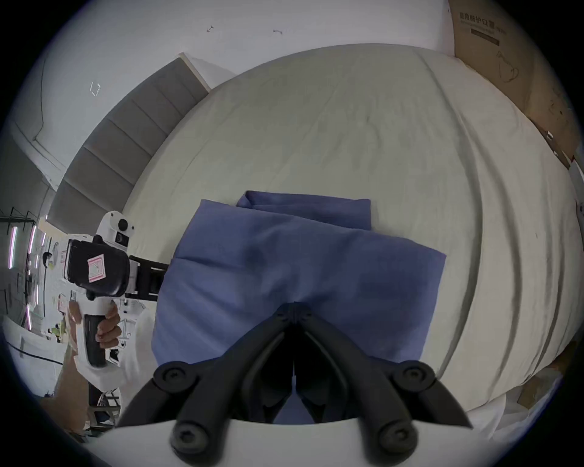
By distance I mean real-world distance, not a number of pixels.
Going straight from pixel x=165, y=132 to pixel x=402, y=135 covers 39.2 inches.
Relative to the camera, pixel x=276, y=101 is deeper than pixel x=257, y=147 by 2.3 inches.
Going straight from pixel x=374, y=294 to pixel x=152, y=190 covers 21.5 inches.
